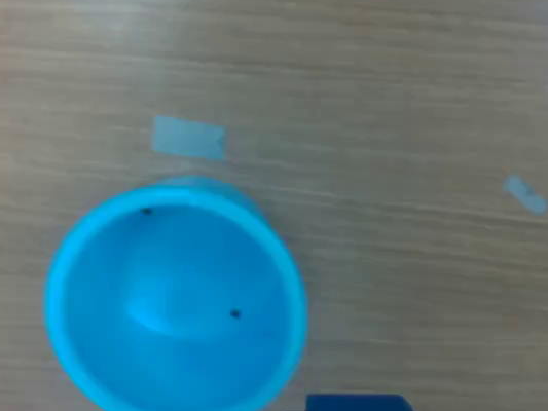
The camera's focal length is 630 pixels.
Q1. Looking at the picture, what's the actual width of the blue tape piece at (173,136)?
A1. About 1.6 cm.

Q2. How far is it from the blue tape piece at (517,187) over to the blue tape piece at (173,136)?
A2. 16.3 cm

